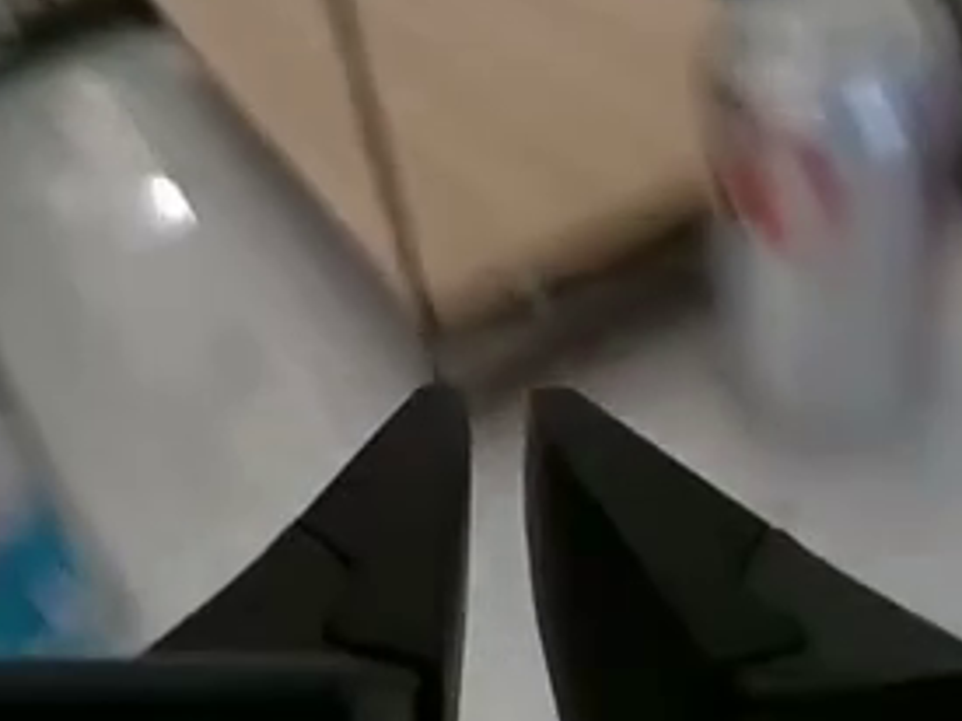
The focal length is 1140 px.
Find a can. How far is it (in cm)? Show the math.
Position in the image: (834, 78)
Opposite edges: (715, 189), (953, 189)
Span in pixels = 953 - 715 = 238 px
Real span ≈ 6.1 cm
Depth = focal length × real span / span in pixels = 1140 × 6.1 / 238 = 29.2 cm
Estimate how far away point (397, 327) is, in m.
0.417
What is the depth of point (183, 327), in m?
0.446
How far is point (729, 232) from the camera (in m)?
0.326
